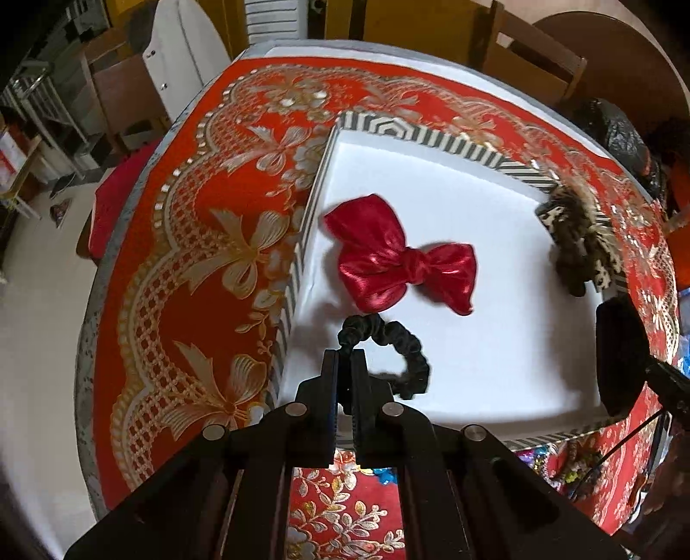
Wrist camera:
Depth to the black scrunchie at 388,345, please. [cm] 16.1cm
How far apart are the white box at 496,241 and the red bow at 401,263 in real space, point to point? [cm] 10.1cm
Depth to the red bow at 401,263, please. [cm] 15.9cm
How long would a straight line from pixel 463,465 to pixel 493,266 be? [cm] 16.7cm
